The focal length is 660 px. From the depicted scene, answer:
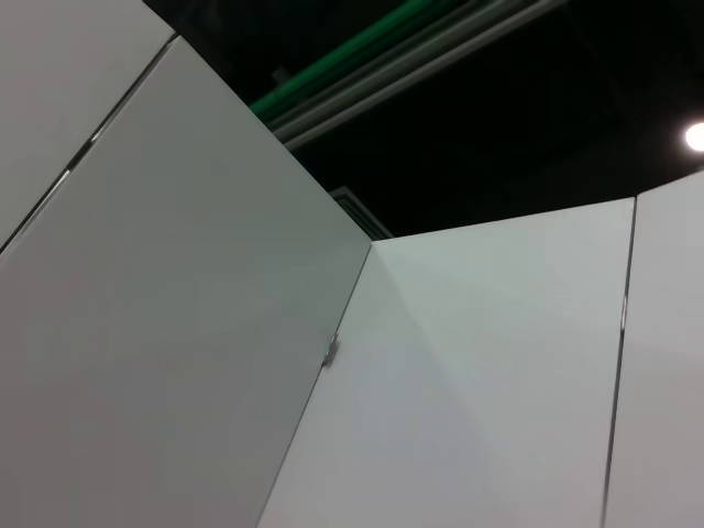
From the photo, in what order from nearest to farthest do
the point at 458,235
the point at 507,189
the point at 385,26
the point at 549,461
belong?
the point at 549,461, the point at 458,235, the point at 385,26, the point at 507,189

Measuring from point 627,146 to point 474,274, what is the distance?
1.814 m

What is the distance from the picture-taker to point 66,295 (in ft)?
2.173

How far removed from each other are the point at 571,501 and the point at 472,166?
223.6 centimetres

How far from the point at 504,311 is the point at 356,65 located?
1767 millimetres

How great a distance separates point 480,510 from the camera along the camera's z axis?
0.676m

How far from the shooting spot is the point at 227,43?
267.6cm

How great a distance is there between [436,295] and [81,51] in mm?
517

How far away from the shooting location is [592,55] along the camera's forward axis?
7.564 ft

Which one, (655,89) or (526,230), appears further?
(655,89)

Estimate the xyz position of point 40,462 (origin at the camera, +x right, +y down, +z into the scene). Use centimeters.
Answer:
(-29.2, 18.0, 61.6)

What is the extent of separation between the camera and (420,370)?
2.738ft

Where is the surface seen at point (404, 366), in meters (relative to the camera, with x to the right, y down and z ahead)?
(0.057, 0.129, 0.853)

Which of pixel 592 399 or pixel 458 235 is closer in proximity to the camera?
pixel 592 399

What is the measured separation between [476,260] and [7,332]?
22.23 inches

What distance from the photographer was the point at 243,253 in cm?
84.5

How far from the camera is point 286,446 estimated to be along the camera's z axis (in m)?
0.863

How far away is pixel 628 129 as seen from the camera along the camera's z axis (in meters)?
2.436

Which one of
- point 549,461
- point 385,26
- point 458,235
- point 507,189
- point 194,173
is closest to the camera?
point 549,461

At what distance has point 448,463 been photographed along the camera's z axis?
0.730 meters

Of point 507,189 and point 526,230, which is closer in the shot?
point 526,230

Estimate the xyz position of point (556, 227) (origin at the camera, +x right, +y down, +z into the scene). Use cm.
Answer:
(25.3, -5.1, 86.2)

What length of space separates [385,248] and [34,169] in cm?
52.4
